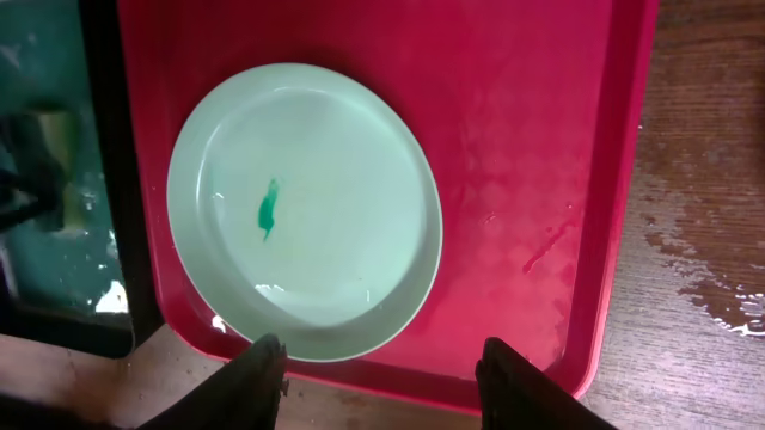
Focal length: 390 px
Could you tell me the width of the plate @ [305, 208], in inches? 7.6 inches.
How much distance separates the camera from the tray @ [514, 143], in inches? 8.4 inches.
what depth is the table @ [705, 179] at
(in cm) 19.2 centimetres.
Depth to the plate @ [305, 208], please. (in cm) 25.7 centimetres.
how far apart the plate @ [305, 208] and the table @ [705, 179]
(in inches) 8.7 inches.
